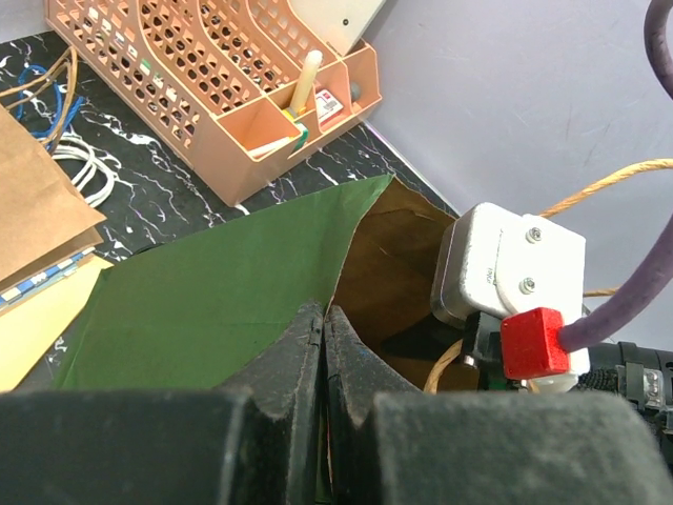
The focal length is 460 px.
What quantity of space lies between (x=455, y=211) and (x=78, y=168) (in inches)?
21.71

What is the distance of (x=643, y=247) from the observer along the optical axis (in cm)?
65.6

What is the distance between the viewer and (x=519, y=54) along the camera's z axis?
59.7cm

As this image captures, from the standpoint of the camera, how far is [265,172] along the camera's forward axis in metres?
0.526

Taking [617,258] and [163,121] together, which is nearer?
[163,121]

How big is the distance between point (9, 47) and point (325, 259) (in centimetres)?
53.9

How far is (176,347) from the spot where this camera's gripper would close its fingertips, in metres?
0.085

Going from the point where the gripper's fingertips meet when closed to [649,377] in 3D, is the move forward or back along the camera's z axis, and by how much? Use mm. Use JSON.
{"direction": "forward", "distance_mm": 37}

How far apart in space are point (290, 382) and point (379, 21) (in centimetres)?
69.2

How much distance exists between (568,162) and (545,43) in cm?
16.4

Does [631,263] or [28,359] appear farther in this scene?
[631,263]

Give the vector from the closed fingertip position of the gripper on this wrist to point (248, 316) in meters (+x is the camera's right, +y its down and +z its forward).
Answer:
(-0.029, 0.005, 0.026)

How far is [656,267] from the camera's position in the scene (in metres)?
0.116

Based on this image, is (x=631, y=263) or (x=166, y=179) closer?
(x=166, y=179)

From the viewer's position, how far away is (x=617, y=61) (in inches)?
21.56

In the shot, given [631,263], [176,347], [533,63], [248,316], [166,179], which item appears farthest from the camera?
[631,263]

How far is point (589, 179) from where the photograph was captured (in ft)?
2.090

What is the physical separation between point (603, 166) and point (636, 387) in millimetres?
525

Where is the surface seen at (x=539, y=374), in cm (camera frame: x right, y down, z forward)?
(6.2, 3.7, 13.9)

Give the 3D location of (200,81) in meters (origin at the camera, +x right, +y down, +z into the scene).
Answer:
(-0.177, -0.222, 0.587)

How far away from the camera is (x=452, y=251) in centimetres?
16.4

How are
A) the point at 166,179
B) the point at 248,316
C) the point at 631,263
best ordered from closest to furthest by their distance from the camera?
the point at 248,316
the point at 166,179
the point at 631,263

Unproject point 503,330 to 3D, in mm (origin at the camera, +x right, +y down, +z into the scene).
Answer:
(54, 25, 147)

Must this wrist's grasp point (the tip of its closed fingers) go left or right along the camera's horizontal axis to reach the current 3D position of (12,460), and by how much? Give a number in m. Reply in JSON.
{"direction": "left", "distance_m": 0.017}

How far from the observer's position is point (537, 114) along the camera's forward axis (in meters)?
0.626

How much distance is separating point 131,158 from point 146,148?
23mm

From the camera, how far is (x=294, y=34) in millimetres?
652
